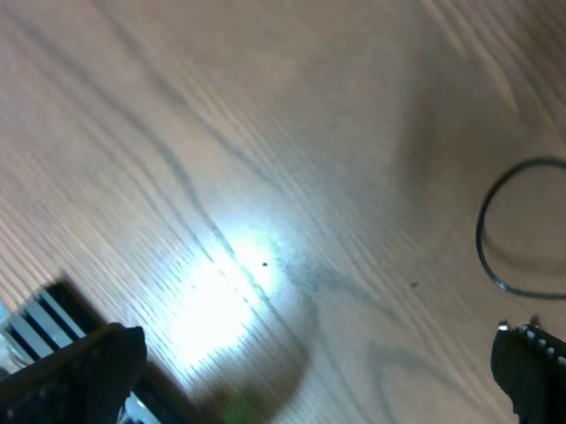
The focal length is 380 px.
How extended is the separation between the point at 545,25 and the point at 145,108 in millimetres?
334

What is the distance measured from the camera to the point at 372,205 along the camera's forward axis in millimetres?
311

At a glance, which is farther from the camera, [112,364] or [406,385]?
[406,385]

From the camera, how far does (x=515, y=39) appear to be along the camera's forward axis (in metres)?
0.282

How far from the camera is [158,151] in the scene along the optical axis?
344 mm

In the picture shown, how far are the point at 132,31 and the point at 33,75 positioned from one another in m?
0.100

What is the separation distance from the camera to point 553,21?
276mm

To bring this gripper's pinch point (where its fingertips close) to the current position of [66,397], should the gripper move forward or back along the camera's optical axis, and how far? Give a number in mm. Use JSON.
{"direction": "back", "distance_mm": 21}

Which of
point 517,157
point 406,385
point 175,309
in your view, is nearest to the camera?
point 517,157

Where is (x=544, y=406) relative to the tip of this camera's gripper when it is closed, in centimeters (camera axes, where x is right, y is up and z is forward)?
(4.6, -0.7, -2.1)

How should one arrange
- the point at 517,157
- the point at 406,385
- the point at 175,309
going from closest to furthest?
the point at 517,157
the point at 406,385
the point at 175,309

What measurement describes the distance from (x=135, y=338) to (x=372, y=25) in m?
0.295

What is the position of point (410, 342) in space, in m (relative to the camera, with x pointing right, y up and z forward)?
(0.107, -0.109, 0.312)

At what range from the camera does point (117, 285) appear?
1.178ft

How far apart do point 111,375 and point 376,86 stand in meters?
0.282

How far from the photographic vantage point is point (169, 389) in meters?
0.356

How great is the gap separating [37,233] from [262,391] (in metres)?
0.249

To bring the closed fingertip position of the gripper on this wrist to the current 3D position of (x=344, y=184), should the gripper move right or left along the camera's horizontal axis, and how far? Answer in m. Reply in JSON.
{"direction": "right", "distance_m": 0.043}

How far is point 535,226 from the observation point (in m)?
0.287

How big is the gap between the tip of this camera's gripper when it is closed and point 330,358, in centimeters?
25.1

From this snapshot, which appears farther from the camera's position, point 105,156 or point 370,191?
point 105,156

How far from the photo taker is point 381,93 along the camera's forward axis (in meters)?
0.305

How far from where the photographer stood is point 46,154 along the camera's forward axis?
1.194ft

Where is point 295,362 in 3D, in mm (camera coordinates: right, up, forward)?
(11, -130, 332)

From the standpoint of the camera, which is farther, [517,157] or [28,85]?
[28,85]

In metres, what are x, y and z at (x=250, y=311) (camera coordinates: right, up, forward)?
(-0.027, -0.086, 0.337)
